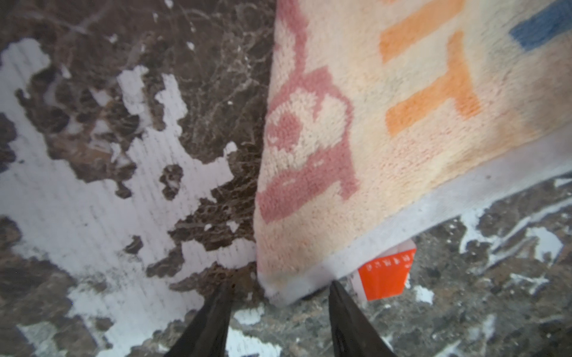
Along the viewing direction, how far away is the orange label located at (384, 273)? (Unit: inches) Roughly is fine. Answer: 4 in
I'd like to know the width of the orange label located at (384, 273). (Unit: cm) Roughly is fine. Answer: 2 cm
